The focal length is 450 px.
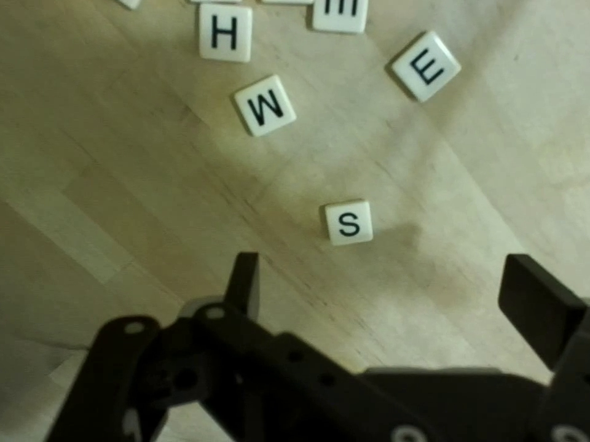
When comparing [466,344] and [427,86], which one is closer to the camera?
[427,86]

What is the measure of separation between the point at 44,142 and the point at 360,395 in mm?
170

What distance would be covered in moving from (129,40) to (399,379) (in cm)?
15.0

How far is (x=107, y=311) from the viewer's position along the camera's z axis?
0.222 meters

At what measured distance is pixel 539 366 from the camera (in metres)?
0.225

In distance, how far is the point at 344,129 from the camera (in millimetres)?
179

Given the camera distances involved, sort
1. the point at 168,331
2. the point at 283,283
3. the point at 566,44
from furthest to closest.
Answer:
the point at 283,283 > the point at 566,44 > the point at 168,331

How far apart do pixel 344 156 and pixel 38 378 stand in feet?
0.667

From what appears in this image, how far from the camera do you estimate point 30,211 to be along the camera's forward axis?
20.1cm

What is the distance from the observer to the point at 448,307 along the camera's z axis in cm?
21.3

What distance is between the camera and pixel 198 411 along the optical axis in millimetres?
250

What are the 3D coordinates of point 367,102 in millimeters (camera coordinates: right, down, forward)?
(28, -46, 175)

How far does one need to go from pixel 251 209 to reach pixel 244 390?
107mm

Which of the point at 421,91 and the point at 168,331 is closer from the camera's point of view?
the point at 168,331

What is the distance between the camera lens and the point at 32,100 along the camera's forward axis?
179 millimetres

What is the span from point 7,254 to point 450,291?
0.682 feet

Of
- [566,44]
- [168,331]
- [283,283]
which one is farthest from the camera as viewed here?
[283,283]

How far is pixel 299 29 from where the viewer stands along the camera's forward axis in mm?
164

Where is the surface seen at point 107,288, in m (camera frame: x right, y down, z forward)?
(-0.090, 0.033, 0.216)

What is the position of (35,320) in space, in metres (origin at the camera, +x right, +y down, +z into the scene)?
(-0.131, 0.050, 0.227)

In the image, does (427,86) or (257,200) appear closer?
(427,86)

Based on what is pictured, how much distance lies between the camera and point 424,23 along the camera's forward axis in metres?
0.162

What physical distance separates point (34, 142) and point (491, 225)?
0.642 ft
